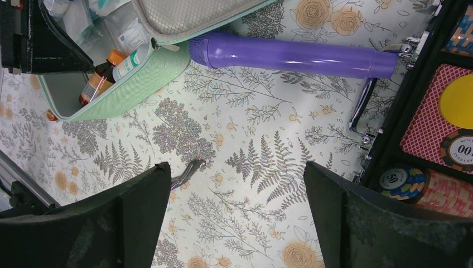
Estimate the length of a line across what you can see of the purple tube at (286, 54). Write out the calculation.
Real size ≈ 22.7 cm
Edge pixels: (189, 48), (395, 62)
Apparent size = √((395 − 189)² + (62 − 48)²) = 206 px
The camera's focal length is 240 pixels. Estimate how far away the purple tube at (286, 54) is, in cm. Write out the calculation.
Distance from the camera = focal length × real size / apparent size = 240 × 22.7 / 206 = 26.4 cm
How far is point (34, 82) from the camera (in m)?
0.510
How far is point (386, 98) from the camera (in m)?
0.264
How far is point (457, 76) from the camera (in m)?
0.220
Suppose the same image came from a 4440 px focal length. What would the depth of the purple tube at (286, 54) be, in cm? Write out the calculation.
Distance from the camera = focal length × real size / apparent size = 4440 × 22.7 / 206 = 489.3 cm
